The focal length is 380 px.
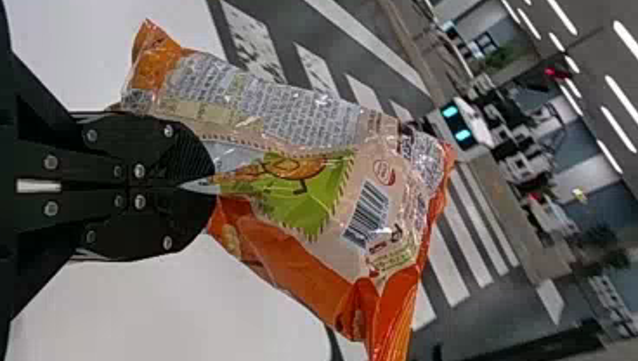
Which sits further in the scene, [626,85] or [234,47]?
[626,85]

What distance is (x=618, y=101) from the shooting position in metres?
7.25

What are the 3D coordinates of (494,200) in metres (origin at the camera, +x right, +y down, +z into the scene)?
(3.065, 0.348, 6.440)

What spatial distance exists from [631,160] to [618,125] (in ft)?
4.70

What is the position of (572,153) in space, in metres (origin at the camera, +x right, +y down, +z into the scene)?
(8.986, -0.953, 12.945)

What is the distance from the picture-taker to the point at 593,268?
1210.8cm

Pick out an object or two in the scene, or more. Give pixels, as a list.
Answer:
- snack bag (305,193)

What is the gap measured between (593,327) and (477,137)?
2.09 metres

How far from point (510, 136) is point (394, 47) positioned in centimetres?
405.7

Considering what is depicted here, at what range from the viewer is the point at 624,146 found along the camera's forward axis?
28.976 ft

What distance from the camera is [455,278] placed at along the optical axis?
10.441ft

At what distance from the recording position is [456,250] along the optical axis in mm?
3571

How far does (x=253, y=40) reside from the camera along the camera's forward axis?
2480 millimetres

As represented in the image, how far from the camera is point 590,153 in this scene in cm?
1263.5

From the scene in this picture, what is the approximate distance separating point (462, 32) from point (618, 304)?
10811 mm

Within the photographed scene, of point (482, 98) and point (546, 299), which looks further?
point (482, 98)

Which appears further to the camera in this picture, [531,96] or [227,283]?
[531,96]

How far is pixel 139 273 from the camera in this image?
367mm
